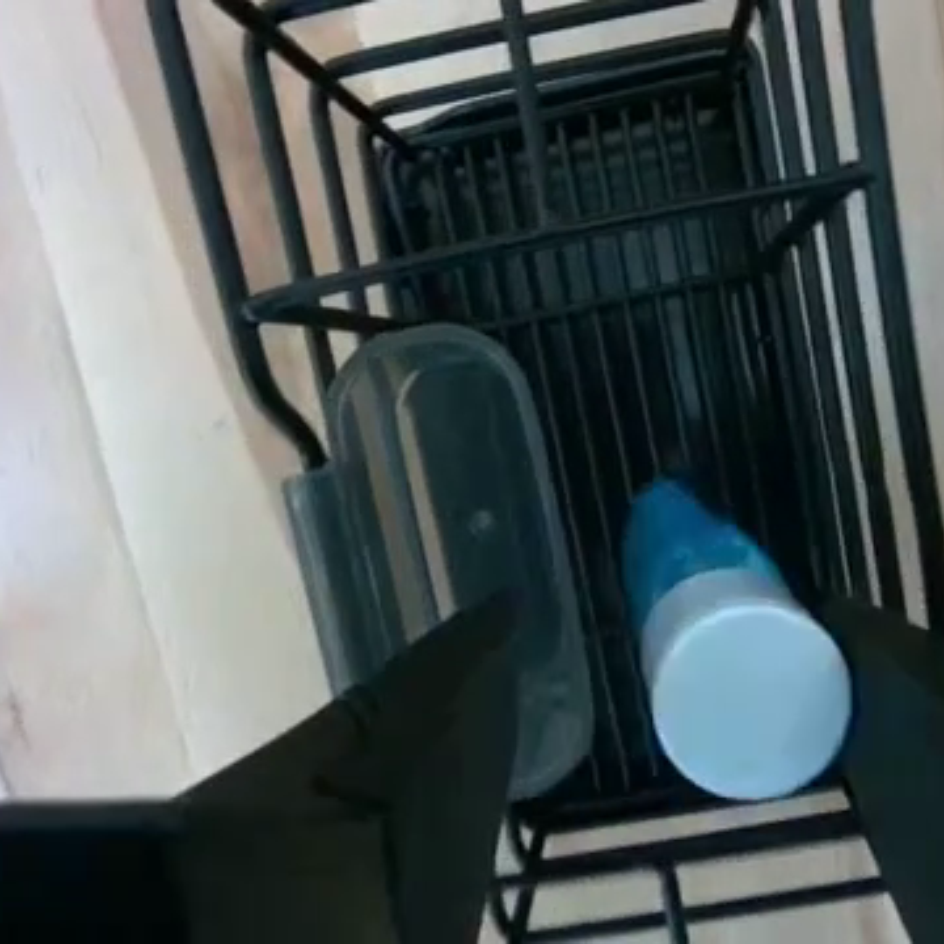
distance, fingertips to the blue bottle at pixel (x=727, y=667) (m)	0.018
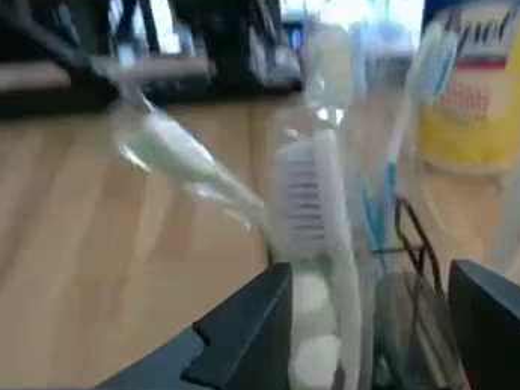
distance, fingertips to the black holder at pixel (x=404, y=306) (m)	0.099
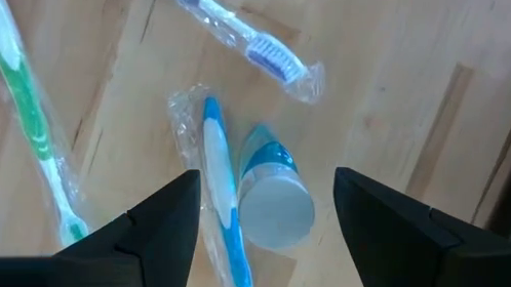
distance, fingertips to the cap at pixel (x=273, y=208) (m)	0.012
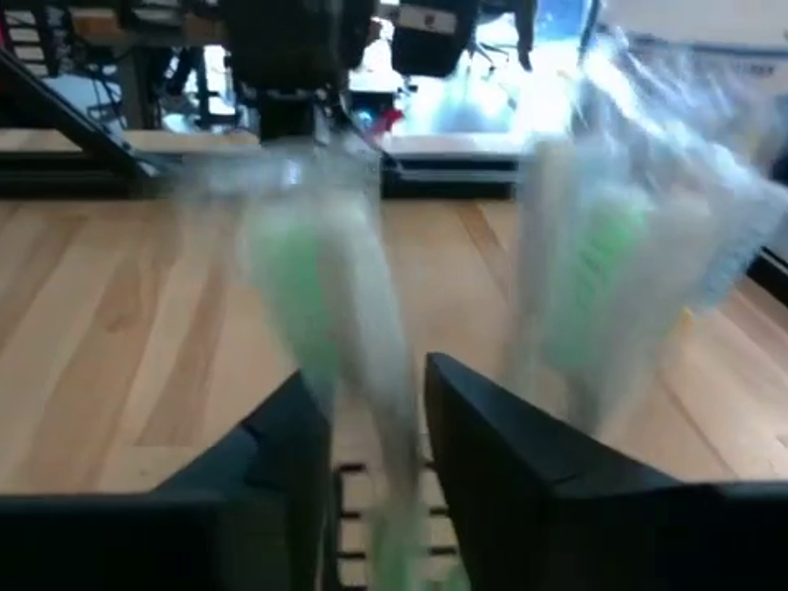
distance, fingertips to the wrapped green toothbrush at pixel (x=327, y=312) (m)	0.025
